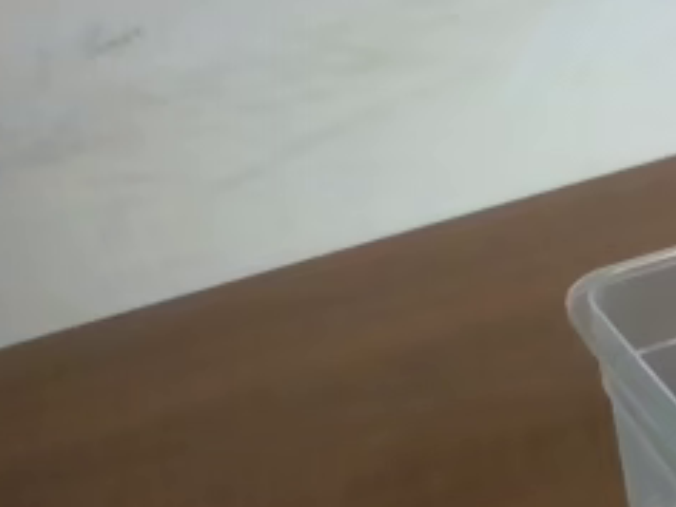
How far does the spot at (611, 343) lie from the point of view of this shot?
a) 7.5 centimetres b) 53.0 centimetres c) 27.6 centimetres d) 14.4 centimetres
c
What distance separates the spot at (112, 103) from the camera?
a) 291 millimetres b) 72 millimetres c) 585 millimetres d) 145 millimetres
c
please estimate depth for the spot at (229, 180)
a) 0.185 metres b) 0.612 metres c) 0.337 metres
b
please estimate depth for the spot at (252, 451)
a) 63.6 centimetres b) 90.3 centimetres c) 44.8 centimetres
c
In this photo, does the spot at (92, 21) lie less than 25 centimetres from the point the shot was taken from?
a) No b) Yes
a
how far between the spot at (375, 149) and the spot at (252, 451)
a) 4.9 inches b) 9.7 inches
b
